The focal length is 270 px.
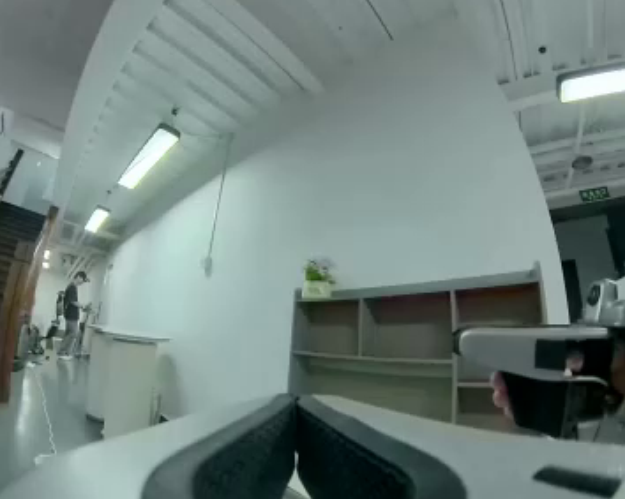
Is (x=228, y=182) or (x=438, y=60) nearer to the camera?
(x=438, y=60)

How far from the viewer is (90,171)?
2.754m

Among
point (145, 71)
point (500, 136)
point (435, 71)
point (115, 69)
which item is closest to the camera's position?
point (500, 136)

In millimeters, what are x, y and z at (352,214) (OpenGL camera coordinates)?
(189, 170, -1267)

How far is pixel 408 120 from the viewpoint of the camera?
1.248 meters

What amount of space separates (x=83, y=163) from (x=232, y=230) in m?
2.520

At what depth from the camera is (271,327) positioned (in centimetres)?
134.0

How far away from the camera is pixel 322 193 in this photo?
1.438 meters

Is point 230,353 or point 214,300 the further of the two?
point 214,300

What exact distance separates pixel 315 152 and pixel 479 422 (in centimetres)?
154.3

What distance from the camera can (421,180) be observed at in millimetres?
1105

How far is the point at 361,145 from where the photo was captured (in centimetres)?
138.2

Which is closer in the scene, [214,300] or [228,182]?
[214,300]

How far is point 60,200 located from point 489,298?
4.835 metres

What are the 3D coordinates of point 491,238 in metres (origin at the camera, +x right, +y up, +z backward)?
(0.636, 0.046, -0.859)

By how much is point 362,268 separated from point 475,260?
0.451 meters

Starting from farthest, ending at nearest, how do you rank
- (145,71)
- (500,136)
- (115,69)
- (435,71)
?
(145,71) > (115,69) > (435,71) > (500,136)

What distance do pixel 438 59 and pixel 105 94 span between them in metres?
2.336

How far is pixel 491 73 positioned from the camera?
1.047m

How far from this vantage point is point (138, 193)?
3284 millimetres

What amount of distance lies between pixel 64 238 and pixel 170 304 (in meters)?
3.724

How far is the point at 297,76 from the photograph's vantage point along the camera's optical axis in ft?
5.496

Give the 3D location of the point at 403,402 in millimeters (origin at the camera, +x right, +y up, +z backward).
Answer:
(327, -536, -830)
